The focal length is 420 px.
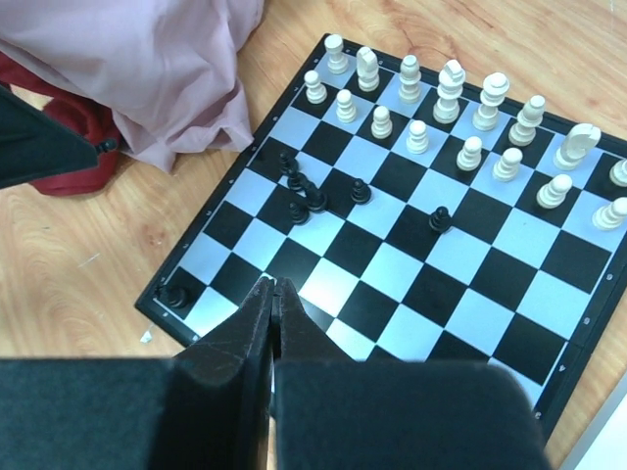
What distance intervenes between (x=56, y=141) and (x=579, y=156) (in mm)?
317

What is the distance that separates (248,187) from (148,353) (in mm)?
154

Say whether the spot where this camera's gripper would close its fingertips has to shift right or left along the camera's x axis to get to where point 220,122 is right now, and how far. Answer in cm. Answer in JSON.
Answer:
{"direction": "left", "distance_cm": 6.0}

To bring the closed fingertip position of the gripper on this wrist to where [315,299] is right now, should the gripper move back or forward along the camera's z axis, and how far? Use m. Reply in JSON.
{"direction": "forward", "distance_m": 0.149}

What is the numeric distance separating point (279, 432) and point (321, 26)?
42.1 centimetres

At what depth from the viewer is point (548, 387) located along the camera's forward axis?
0.256 m

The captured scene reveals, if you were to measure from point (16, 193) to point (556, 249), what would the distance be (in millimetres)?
476

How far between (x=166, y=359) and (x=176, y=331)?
0.297 m

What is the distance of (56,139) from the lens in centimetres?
22.8

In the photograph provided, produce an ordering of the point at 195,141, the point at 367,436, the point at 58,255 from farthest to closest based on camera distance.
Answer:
1. the point at 58,255
2. the point at 195,141
3. the point at 367,436

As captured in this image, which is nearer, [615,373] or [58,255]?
[615,373]

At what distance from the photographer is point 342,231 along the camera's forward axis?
31.0 cm

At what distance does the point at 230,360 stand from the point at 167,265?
0.895 ft

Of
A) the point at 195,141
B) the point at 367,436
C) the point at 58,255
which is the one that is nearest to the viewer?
the point at 367,436

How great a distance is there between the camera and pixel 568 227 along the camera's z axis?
28.2 cm

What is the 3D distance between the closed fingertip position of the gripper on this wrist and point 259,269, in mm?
167

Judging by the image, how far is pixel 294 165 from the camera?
32.5 centimetres

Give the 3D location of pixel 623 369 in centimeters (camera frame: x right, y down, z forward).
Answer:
(18.9, 8.2, 26.5)

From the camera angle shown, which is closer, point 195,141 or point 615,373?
point 615,373

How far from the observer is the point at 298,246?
1.027 feet

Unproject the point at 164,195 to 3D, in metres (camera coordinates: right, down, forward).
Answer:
(-0.134, -0.035, 0.370)

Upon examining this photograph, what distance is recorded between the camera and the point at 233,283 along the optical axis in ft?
1.030

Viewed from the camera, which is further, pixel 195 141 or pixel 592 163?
pixel 195 141

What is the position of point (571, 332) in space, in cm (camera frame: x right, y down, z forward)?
(15.7, 5.9, 26.3)

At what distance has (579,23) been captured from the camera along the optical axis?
0.345 m

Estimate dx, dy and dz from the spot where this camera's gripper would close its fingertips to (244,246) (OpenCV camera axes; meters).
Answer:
(-0.040, -0.010, 0.173)

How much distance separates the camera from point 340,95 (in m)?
0.316
